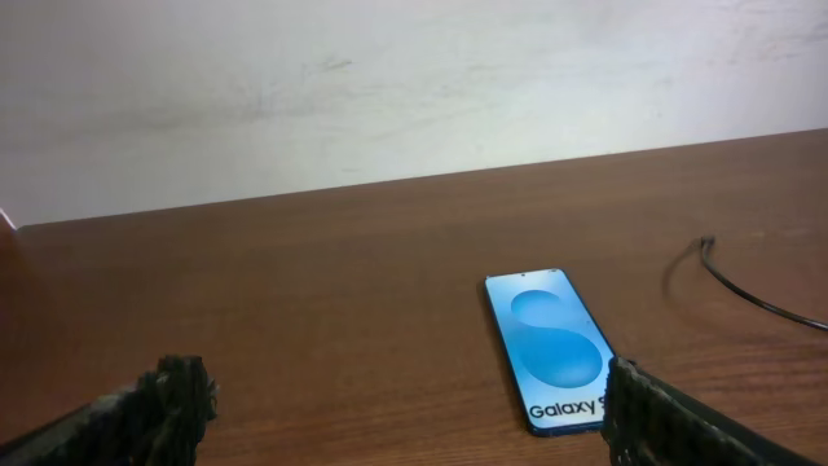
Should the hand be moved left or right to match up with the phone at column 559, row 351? Right.
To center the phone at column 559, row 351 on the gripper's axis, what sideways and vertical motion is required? Right: 10.8cm, down: 14.3cm.
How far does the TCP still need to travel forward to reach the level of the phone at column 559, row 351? 17.0cm.
